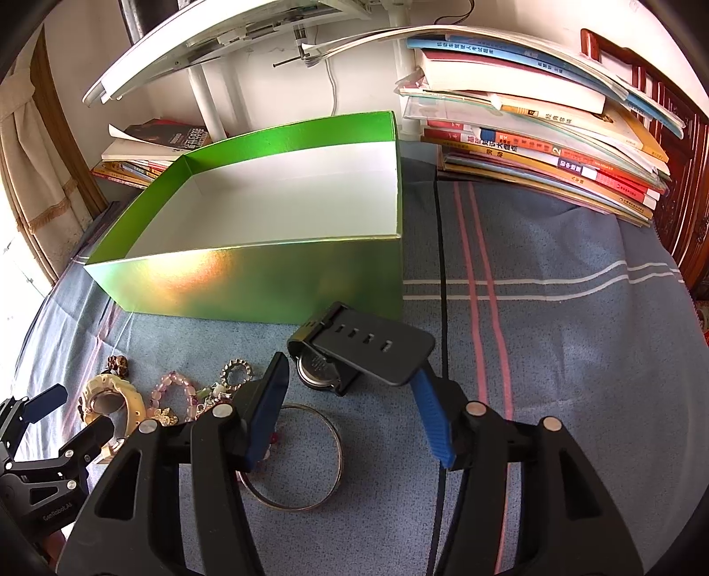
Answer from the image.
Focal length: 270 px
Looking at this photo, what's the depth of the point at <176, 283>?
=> Approx. 6.1 inches
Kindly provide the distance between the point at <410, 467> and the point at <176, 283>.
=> Approx. 7.0 inches
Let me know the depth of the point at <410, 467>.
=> Approx. 4.4 inches
